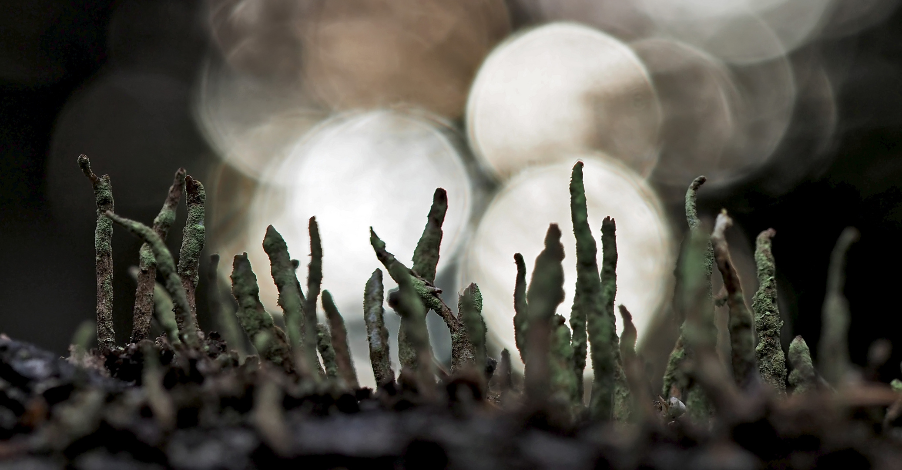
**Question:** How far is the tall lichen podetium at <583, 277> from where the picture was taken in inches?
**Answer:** around 4.0 inches

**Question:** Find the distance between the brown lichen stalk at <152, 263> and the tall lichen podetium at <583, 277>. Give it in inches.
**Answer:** around 2.3 inches

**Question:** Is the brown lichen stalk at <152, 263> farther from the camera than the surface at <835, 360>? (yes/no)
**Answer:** yes

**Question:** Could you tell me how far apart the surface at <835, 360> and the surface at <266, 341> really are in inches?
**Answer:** around 2.3 inches

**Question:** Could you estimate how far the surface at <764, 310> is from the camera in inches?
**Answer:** around 4.7 inches

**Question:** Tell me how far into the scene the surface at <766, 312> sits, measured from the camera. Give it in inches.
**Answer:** around 4.7 inches

